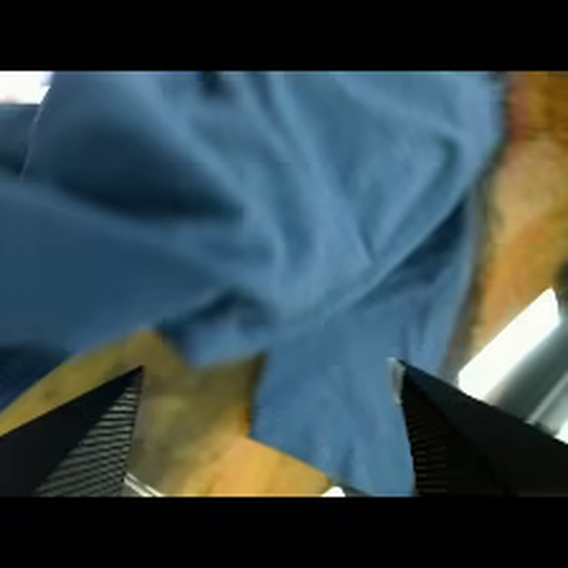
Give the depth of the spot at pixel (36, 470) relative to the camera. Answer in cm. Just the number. 10.3
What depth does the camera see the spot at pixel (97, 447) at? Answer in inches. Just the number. 5.0
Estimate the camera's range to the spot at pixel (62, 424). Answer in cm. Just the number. 12.3
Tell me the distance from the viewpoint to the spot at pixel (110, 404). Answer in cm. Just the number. 13.5
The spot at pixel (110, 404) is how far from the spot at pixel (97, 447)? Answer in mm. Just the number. 11
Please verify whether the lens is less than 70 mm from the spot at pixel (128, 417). No
